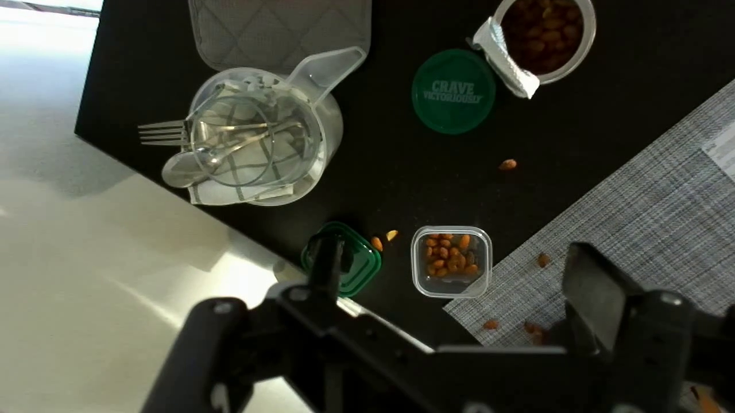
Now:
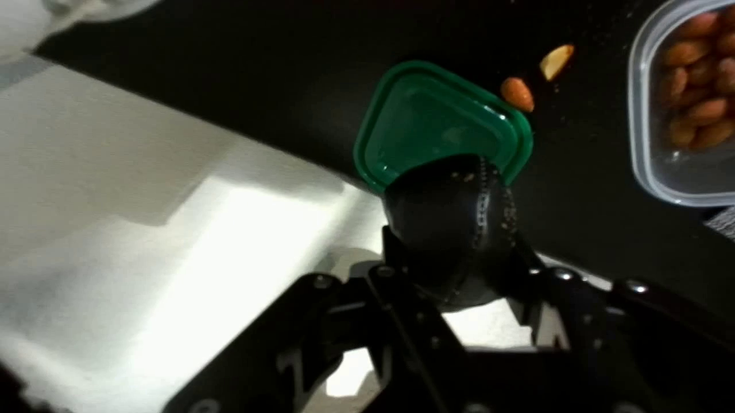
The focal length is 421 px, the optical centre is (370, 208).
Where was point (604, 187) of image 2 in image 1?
[408, 288]
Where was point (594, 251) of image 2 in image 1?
[403, 318]
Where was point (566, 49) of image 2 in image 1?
[395, 231]
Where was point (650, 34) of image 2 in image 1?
[418, 234]
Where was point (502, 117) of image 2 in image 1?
[370, 251]
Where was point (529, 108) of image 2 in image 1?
[381, 249]
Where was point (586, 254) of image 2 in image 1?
[400, 319]
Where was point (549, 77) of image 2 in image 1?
[389, 239]
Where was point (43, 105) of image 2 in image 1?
[137, 200]
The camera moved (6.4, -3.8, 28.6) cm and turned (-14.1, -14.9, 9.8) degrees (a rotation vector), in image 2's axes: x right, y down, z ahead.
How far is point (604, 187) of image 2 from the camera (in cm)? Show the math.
Same point in image 1: (408, 288)
Lens distortion: small
Corrected for the turn = (408, 288) rotated by (14.1, 14.9, -9.8) degrees = (527, 167)
Parallax in x = 527 − 604 = -77 px
Pixels from centre = 527 − 370 = 157 px
Depth = (focal length × move right − pixels from centre × move ahead) ÷ parallax = (421 × 6.4 − 157 × 28.6) ÷ (-77) = (2694.4 − 4490.2) ÷ (-77) = -1795.8 ÷ (-77) = 23.3 cm
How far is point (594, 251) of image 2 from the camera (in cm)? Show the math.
Same point in image 1: (403, 318)
Lens distortion: small
Corrected for the turn = (403, 318) rotated by (14.1, 14.9, -9.8) degrees = (525, 198)
Parallax in x = 525 − 594 = -69 px
Pixels from centre = 525 − 370 = 155 px
Depth = (focal length × move right − pixels from centre × move ahead) ÷ parallax = (421 × 6.4 − 155 × 28.6) ÷ (-69) = (2694.4 − 4433) ÷ (-69) = -1738.6 ÷ (-69) = 25.2 cm
